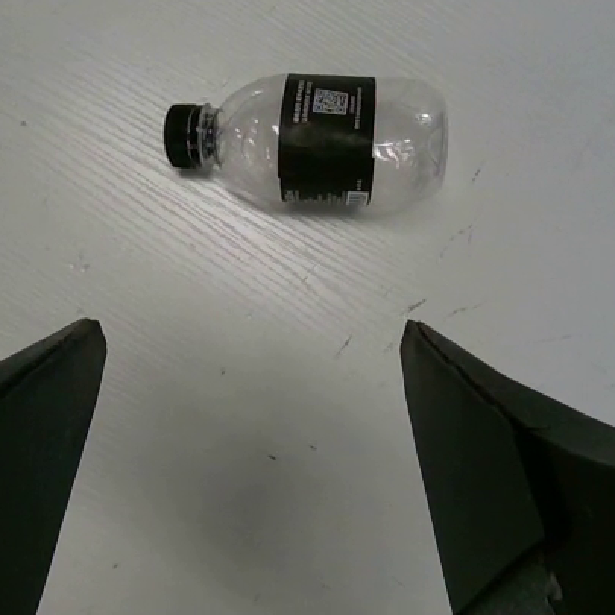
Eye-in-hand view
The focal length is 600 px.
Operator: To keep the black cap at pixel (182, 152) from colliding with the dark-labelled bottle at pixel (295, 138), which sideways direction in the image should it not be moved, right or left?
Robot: right
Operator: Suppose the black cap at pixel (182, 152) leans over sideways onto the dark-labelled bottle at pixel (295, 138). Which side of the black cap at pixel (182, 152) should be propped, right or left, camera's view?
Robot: right
